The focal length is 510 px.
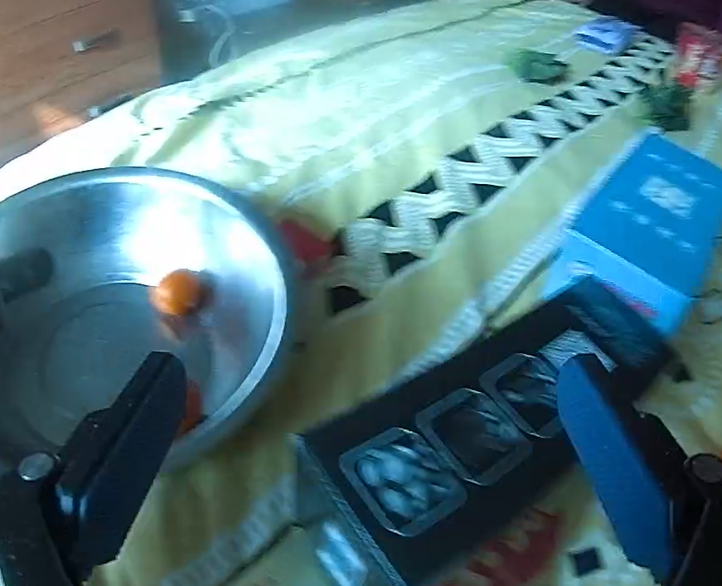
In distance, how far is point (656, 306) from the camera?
0.24m

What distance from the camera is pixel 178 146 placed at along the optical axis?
22.65 inches

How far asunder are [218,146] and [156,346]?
303 mm

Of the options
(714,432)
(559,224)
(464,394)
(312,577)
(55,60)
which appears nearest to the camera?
(464,394)

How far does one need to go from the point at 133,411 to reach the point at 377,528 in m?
0.10

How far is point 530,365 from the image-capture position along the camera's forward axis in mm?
219

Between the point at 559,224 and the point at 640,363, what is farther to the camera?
the point at 559,224

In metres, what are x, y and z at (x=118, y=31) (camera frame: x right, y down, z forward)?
(-0.609, -0.630, 1.035)

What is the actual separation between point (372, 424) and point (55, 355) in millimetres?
294

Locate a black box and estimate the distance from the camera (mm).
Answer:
[481,433], 192 mm

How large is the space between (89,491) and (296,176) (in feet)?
1.63

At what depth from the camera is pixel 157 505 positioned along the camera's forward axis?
271 millimetres

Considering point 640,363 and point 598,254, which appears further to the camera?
point 598,254

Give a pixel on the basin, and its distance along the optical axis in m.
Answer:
(249, 234), 0.376 m

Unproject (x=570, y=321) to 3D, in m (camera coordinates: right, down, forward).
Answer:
(0.104, 0.016, 0.240)

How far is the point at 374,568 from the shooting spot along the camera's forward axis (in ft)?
0.53

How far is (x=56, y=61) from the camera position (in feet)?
3.15

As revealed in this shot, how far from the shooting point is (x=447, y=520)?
0.543 ft

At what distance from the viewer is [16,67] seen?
891mm
